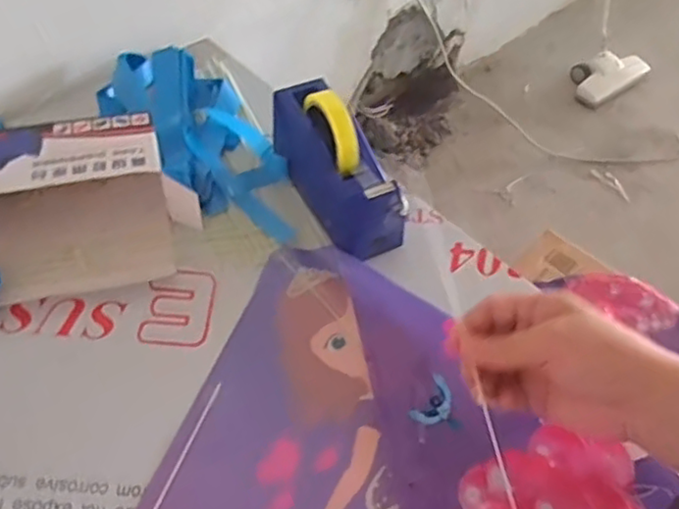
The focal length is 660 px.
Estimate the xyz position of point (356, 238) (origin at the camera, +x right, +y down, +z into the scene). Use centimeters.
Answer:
(1.9, -1.7, 71.2)

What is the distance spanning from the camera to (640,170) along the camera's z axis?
1.47 metres

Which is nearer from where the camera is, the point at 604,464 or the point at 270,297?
the point at 604,464

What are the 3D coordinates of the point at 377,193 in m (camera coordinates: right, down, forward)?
(0.038, -0.060, 0.651)

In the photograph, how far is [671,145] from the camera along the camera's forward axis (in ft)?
4.89

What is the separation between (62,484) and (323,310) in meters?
0.28

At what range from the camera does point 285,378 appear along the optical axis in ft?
2.04

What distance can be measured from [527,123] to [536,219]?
330 millimetres

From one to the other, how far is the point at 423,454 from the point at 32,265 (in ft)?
1.42

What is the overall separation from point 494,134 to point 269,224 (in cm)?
92.0

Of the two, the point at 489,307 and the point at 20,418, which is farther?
the point at 20,418

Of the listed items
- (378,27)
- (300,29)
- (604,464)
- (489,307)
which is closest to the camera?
(489,307)

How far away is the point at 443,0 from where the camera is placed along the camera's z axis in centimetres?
139.5

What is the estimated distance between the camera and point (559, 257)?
113.1 centimetres

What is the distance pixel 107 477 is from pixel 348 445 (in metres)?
0.21

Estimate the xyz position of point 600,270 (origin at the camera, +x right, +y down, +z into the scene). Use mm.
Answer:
(453, 27, 1137)

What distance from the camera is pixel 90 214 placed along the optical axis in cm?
71.7

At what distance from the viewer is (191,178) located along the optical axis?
749 mm

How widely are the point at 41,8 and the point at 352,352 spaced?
59.6cm

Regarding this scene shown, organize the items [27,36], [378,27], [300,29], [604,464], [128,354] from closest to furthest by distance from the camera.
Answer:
1. [604,464]
2. [128,354]
3. [27,36]
4. [300,29]
5. [378,27]

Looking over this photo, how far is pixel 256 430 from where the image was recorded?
1.915ft

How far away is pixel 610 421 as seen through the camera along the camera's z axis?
1.270ft
